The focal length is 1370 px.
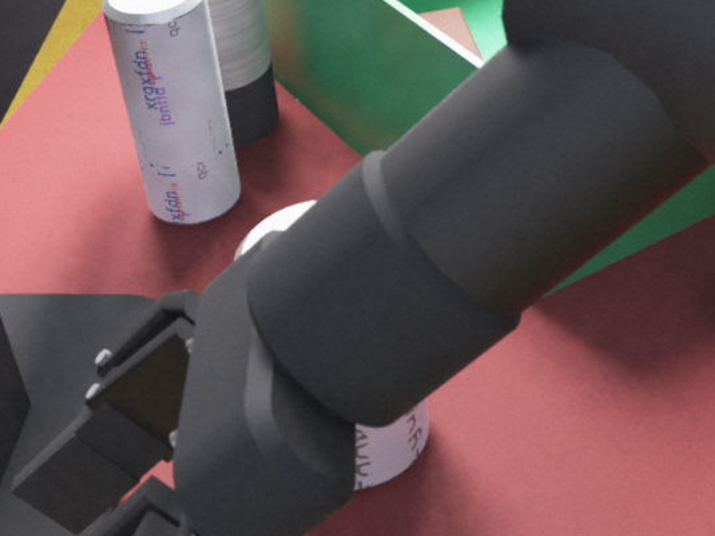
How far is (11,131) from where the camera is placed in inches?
33.46

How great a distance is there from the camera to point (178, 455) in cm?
28.3

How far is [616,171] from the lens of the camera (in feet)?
0.840

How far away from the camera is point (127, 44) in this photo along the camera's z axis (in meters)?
0.683

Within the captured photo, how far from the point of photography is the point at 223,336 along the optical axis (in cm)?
30.5

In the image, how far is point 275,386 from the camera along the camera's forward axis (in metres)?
0.280

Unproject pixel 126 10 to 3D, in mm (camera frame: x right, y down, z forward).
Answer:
(-115, -128, 677)

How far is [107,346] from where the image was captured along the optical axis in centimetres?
67.3

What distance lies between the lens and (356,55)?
74.3 centimetres

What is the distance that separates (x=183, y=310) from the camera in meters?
0.345

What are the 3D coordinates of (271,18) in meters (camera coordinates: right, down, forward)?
(-0.052, -0.151, 0.828)
